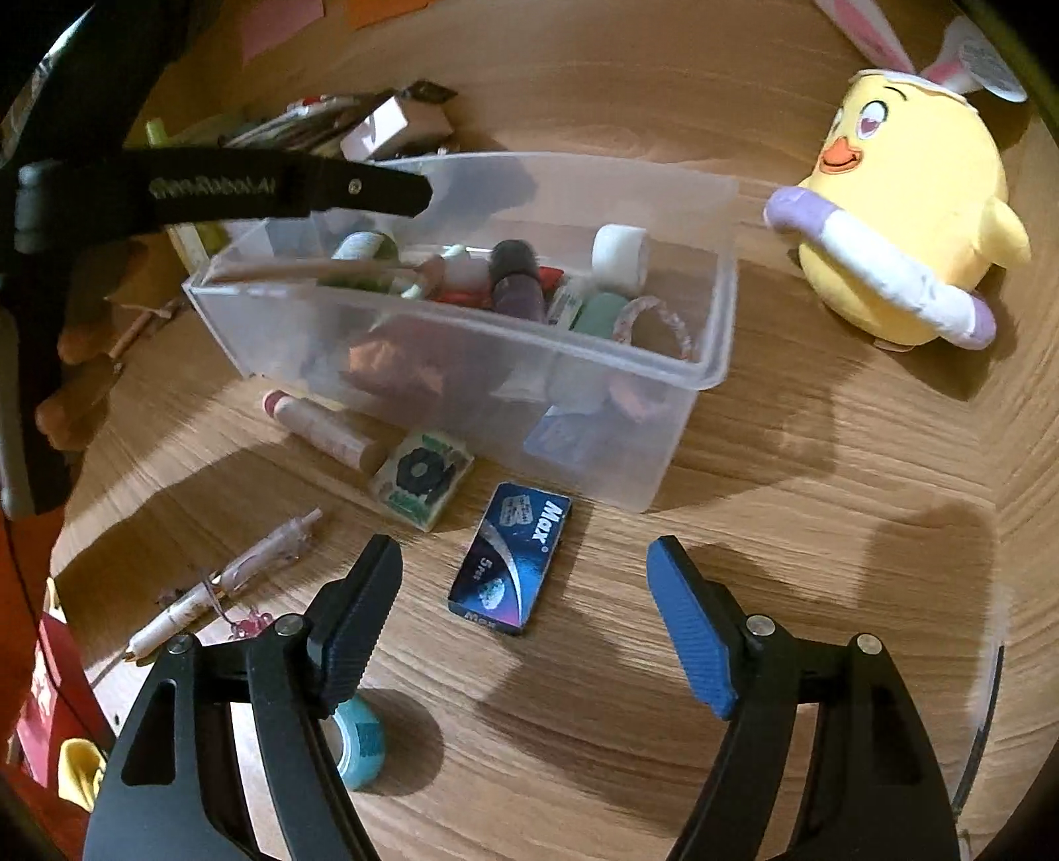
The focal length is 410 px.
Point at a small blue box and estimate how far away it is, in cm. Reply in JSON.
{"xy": [498, 581], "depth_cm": 12.4}
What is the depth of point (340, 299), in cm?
11.4
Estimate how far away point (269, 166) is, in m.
0.07
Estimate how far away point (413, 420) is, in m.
0.16
